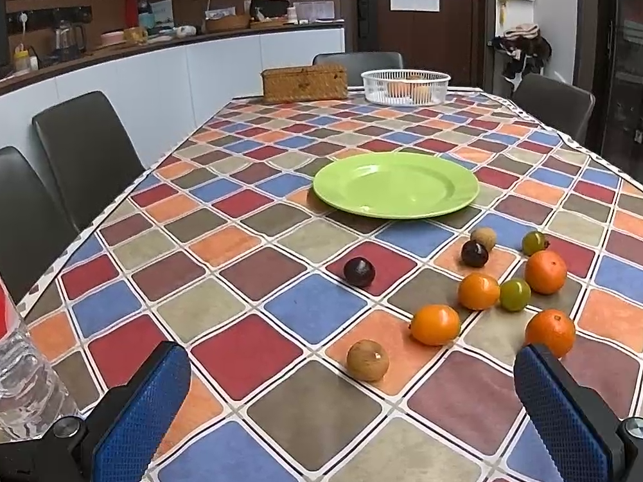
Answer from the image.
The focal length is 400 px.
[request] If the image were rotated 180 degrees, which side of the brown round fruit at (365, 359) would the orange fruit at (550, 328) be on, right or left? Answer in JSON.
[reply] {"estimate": "left"}
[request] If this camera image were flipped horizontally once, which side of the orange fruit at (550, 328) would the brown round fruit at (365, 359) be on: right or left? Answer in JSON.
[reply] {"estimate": "right"}
